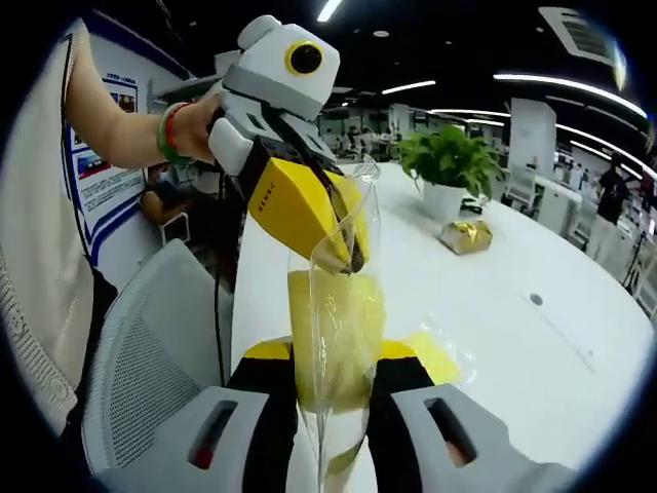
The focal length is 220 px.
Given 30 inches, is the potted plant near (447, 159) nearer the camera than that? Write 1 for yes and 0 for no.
1
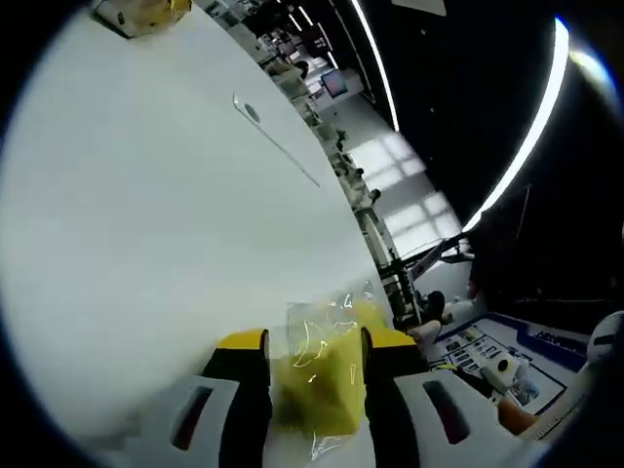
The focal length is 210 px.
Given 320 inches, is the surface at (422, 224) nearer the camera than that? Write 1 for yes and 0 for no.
1
